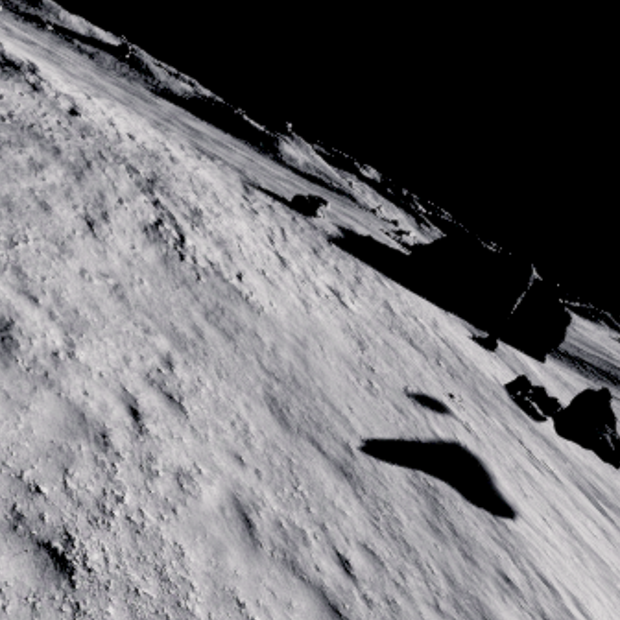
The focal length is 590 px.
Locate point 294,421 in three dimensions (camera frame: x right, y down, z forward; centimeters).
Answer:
(-37, 235, 1222)

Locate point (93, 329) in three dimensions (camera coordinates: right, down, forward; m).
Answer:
(-3.70, 0.34, 9.69)

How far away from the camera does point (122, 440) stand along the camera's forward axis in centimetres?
774

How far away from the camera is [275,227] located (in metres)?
28.2

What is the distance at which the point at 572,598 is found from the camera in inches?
567

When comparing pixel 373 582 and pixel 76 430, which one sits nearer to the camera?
pixel 76 430

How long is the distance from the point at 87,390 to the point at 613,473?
38595 mm

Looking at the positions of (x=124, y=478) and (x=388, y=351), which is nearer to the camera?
(x=124, y=478)

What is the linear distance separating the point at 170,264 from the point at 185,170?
12.5 m

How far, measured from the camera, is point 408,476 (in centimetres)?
1389

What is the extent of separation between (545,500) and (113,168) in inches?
702

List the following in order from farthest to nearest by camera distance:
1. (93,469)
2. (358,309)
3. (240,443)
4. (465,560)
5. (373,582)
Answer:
(358,309) > (465,560) > (240,443) > (373,582) > (93,469)

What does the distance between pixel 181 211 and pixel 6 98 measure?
5978mm

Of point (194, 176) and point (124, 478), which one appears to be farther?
point (194, 176)

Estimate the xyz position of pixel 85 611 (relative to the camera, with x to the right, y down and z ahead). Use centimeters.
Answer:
(-214, 287, 527)

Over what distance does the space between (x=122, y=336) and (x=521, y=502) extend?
13.7 metres

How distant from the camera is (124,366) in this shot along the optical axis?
939 cm

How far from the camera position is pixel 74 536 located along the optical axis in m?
5.89

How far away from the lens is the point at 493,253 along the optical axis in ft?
180

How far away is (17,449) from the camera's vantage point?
20.9 feet

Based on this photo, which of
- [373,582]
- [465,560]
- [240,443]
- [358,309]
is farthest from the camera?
[358,309]

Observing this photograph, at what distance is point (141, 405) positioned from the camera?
8768 millimetres

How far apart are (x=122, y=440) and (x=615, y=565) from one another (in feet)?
60.9
